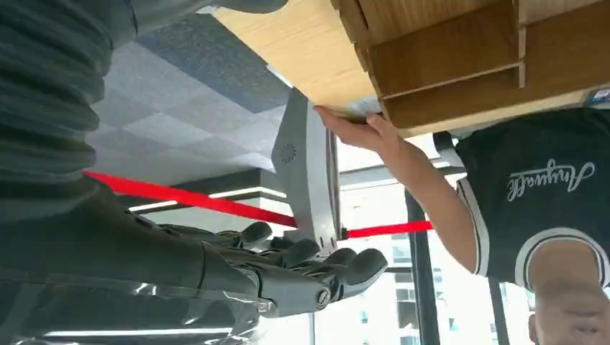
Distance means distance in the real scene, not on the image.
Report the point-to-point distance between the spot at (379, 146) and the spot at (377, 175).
My estimate is 297.6 cm.
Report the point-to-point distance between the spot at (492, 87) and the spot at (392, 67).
My estimate is 7.7 cm.
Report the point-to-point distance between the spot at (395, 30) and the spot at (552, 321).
My estimate is 71.8 cm.
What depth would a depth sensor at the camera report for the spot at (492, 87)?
23.6 cm from the camera.
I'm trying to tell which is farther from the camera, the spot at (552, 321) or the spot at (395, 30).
The spot at (552, 321) is the more distant one.
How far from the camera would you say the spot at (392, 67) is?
25.3 cm.
